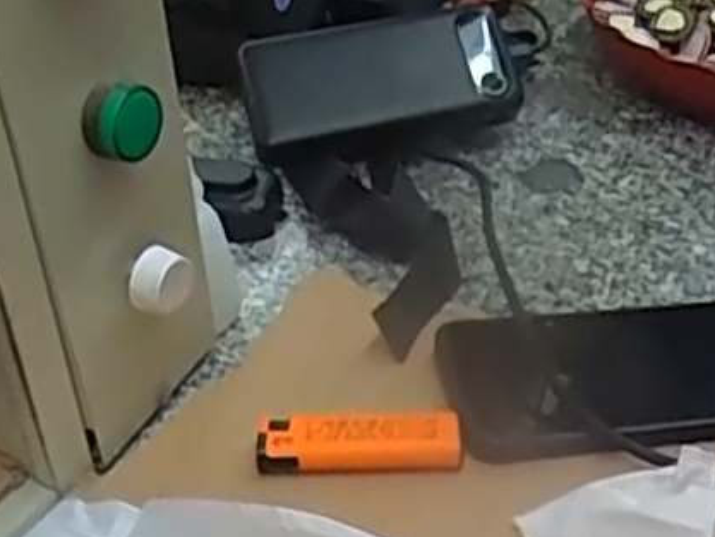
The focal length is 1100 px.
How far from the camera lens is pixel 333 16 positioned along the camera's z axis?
0.654 m

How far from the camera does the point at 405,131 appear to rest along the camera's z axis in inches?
24.38

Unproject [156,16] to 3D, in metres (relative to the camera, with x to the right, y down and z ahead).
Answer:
(-0.075, -0.094, 0.411)

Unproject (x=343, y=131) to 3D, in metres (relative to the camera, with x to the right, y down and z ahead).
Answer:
(-0.008, -0.076, 0.608)

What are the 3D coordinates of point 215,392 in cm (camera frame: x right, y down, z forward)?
(-6.2, 5.4, 48.9)

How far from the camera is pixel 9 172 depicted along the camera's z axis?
35.8cm

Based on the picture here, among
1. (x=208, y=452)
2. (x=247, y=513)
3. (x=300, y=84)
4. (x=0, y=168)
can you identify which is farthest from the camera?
(x=300, y=84)

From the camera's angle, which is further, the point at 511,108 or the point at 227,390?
the point at 511,108

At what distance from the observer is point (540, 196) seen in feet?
1.993

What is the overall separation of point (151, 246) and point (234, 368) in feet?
0.311

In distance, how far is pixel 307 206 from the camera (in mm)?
597

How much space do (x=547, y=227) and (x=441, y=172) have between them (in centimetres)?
7.3

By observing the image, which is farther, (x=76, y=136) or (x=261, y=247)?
(x=261, y=247)

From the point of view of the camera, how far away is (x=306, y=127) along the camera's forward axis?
0.613 meters

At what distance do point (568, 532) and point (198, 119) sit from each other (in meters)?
0.394

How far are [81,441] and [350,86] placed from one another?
0.266 m

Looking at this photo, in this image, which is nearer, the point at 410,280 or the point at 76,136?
the point at 76,136

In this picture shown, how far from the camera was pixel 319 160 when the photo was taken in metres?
0.600

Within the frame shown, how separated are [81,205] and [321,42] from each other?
254 mm

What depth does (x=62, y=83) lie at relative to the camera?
37.8 cm

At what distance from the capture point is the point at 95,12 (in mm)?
376

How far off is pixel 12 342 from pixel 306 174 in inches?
9.85

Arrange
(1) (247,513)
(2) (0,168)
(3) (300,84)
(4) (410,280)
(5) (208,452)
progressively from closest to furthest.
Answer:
(2) (0,168) < (1) (247,513) < (5) (208,452) < (4) (410,280) < (3) (300,84)
